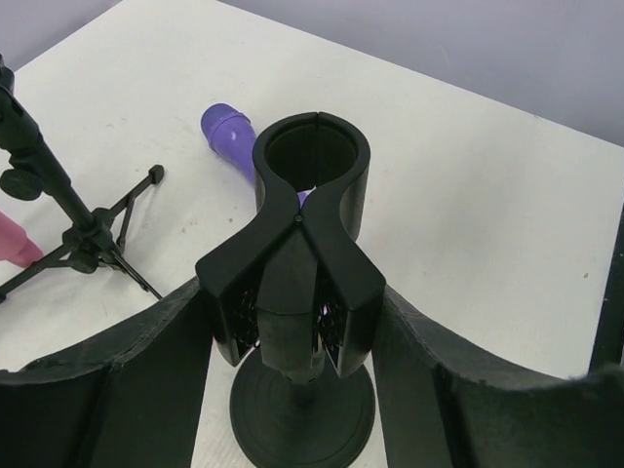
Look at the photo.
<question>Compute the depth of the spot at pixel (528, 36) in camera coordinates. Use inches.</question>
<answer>19.7 in.</answer>
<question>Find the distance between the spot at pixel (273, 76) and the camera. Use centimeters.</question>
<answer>53.2 cm.</answer>
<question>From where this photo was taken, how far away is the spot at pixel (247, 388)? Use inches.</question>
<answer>12.6 in.</answer>
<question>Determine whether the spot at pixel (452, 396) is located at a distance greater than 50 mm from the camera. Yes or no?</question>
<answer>Yes.</answer>
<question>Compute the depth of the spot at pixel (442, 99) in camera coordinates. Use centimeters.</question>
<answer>52.0 cm.</answer>
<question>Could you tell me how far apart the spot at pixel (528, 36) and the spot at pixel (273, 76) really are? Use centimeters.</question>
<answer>30.9 cm.</answer>
